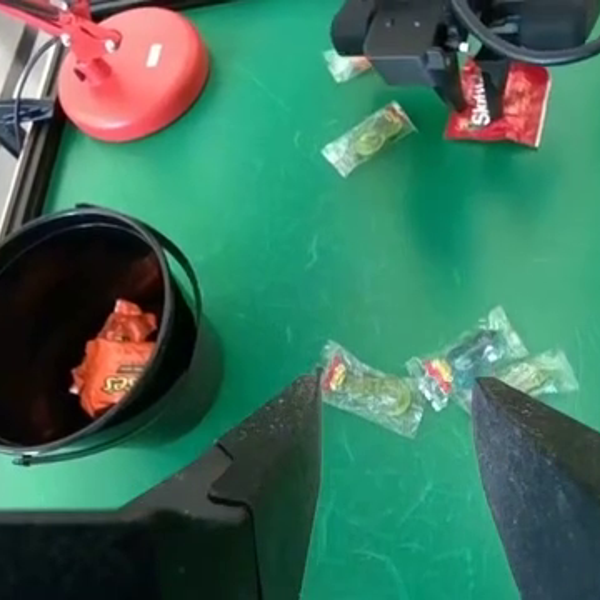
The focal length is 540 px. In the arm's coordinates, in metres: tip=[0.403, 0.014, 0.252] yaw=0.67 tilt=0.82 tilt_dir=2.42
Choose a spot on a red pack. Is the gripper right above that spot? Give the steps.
Red pack: pixel (517, 127)
Spot straight below the gripper: (445, 511)
Offset right in the picture ≈ 0.076 m
Offset up in the picture ≈ 0.271 m
Picture right, in the arm's axes = (cos(yaw), sin(yaw)) = (cos(0.67), sin(0.67)) = (0.784, 0.621)
Picture up, in the arm's axes = (-sin(yaw), cos(yaw)) = (-0.621, 0.784)
Move = offset right × picture right + offset up × picture up = 0.076 × (0.784, 0.621) + 0.271 × (-0.621, 0.784) = (-0.109, 0.260) m
New position = tip + move = (0.403, 0.014) + (-0.109, 0.260) = (0.294, 0.274) m
Distance to move = √((-0.109)² + 0.260²) = 0.282 m
Lined up (within 0.02 m)? 0.282 ≥ 0.02, so no
